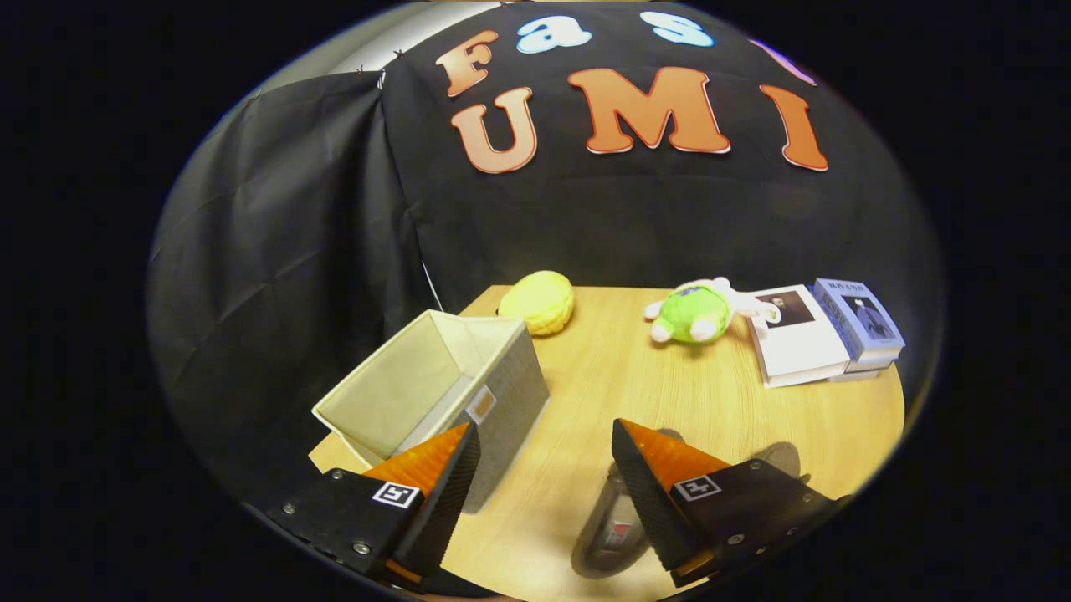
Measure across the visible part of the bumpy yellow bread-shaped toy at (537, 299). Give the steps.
True span ≈ 13.3 cm
Edge pixels: (514, 285), (569, 318)
Span in pixels = √((569 − 514)² + (318 − 285)²) = 64 px
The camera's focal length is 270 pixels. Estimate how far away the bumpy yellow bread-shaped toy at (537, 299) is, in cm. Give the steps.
Depth = focal length × true span / span in pixels = 270 × 13.3 / 64 = 56.1 cm
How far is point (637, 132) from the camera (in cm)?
48.2
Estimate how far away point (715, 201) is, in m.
0.499
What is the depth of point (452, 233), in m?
0.920
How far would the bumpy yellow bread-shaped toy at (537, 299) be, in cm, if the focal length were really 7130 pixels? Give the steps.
Depth = focal length × true span / span in pixels = 7130 × 13.3 / 64 = 1481.7 cm
